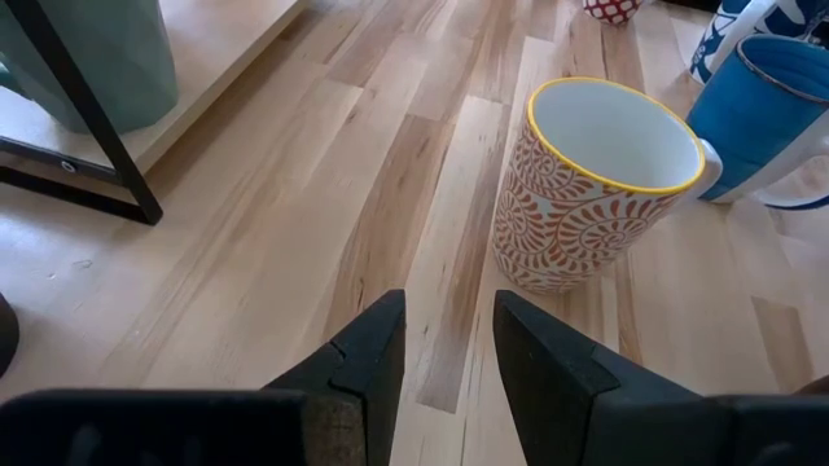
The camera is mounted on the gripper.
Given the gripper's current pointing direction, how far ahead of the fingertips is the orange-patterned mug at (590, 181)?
Approximately 8.0 centimetres.
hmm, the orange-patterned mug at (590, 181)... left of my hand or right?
Right.
